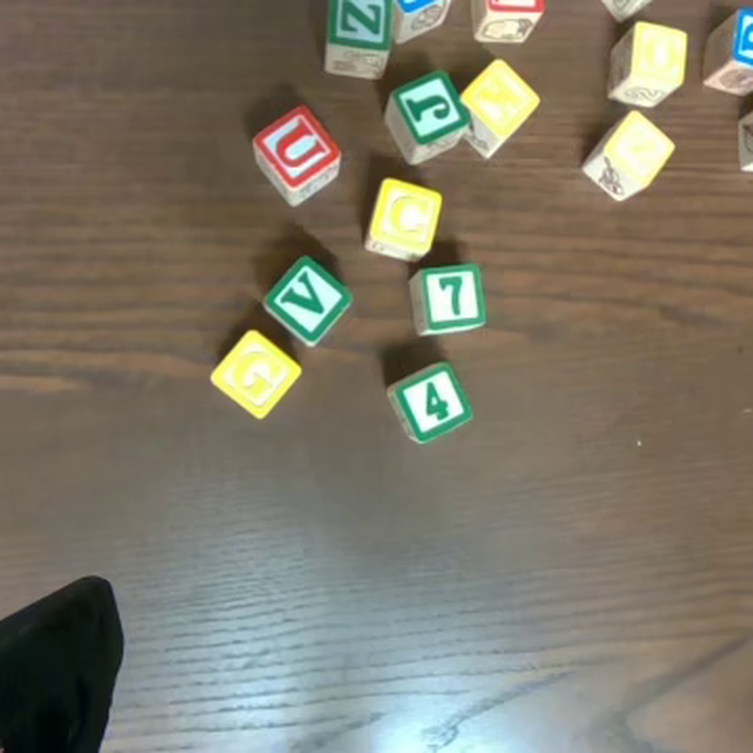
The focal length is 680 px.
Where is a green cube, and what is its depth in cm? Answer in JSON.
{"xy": [308, 300], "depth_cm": 31.4}
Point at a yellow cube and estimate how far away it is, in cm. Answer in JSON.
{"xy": [258, 373], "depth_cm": 30.9}
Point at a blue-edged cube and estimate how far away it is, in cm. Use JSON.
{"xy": [745, 42], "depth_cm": 36.4}
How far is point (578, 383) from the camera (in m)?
0.372
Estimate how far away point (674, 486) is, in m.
0.383
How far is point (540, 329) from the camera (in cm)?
36.8
